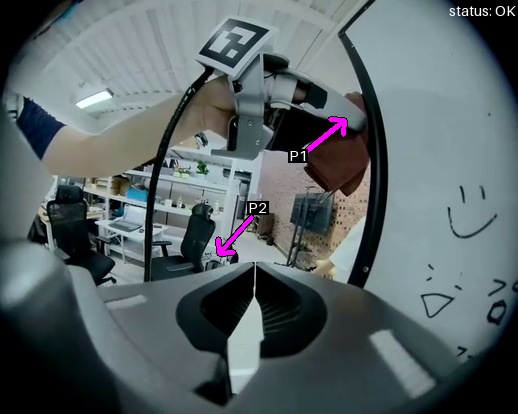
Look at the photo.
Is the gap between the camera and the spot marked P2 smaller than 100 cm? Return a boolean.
False
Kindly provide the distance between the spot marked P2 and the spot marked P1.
Approx. 175 cm
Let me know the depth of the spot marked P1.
Approx. 11 cm
